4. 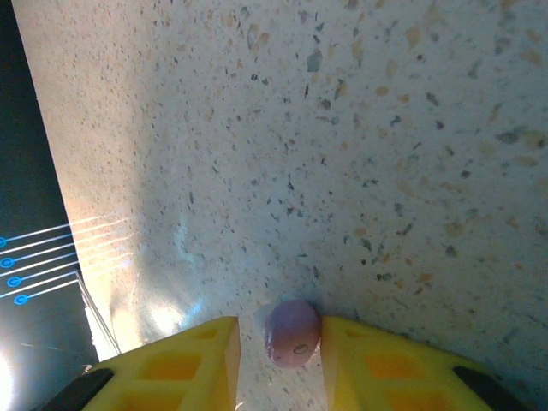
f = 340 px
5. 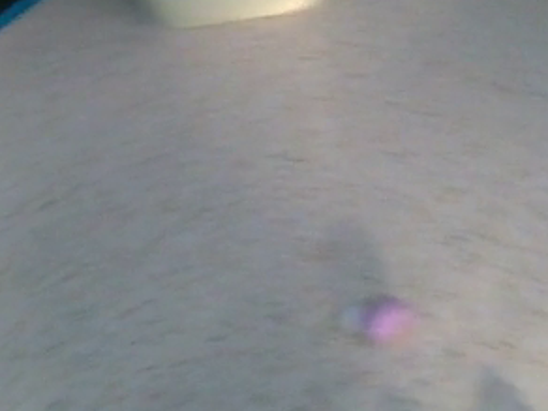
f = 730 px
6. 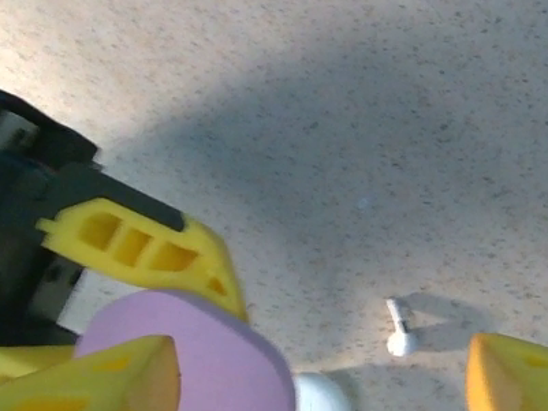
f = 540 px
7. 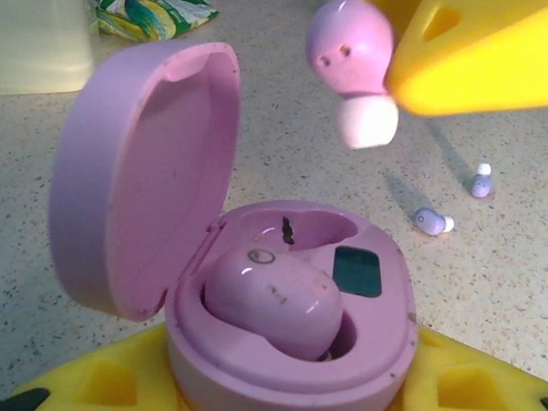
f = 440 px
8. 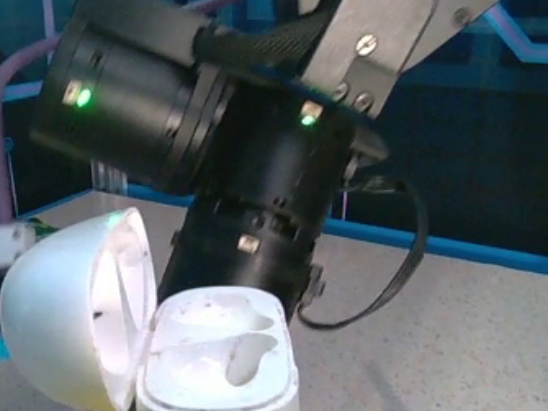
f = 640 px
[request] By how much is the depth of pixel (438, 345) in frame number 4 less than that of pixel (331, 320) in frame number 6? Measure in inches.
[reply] 10.1 in.
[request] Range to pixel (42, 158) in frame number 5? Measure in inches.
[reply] 17.0 in.
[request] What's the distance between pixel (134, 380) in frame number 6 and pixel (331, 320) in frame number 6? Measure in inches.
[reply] 10.1 in.
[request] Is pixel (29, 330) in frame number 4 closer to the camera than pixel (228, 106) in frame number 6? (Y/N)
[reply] N.
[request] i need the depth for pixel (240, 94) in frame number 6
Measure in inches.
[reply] 15.2 in.
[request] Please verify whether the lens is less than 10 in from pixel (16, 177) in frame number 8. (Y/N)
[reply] N.
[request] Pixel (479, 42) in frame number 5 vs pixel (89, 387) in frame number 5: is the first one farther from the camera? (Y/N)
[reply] Y.
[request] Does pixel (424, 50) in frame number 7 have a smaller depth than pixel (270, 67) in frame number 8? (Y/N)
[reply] Y.
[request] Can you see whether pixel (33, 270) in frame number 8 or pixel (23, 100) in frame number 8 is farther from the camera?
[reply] Pixel (23, 100) in frame number 8.
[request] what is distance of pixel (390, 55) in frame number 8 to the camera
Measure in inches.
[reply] 9.0 in.
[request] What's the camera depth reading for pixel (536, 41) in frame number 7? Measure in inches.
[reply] 2.4 in.
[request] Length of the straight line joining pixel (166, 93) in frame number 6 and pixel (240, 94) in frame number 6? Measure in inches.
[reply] 2.4 in.
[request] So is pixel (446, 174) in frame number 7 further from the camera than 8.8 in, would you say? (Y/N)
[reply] Y.
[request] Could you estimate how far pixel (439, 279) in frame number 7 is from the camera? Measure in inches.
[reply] 10.9 in.
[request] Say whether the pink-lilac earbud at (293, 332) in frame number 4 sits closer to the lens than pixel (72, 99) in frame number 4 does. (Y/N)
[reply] Y.
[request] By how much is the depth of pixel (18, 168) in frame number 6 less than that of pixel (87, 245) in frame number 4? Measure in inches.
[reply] 9.7 in.
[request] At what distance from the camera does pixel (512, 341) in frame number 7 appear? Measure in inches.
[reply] 9.8 in.
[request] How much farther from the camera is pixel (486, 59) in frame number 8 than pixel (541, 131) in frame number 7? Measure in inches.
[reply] 11.3 in.
